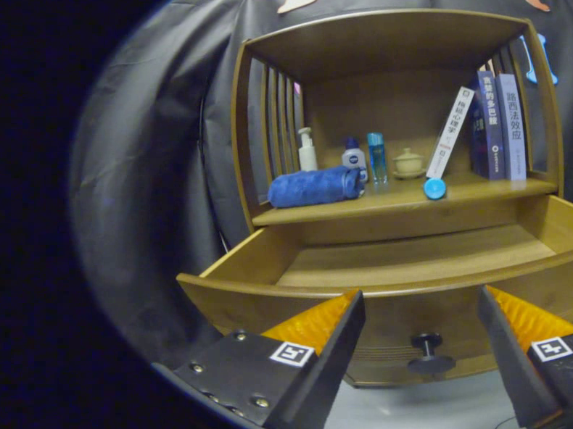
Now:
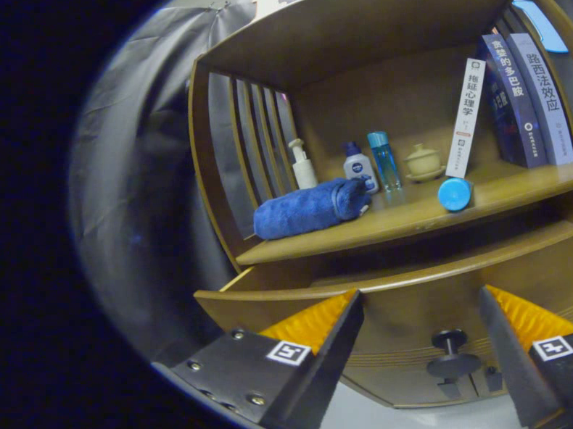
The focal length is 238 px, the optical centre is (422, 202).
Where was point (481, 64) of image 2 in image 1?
[470, 93]
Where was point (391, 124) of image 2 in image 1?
[387, 127]
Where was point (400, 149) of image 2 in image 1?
[391, 150]
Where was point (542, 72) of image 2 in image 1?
[515, 109]
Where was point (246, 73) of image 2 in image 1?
[277, 63]
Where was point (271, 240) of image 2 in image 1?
[281, 207]
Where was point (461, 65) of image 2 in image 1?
[455, 91]
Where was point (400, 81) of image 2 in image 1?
[402, 92]
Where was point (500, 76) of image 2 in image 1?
[482, 106]
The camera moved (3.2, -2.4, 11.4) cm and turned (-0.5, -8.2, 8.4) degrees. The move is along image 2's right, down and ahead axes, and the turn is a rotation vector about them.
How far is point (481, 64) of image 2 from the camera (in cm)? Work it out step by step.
Same point in image 1: (470, 93)
Lens distortion: too large to triangulate
Depth by eye ≈ 34.6 cm
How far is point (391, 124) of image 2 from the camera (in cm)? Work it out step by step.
Same point in image 1: (387, 127)
Lens distortion: too large to triangulate
Depth by eye ≈ 55.1 cm
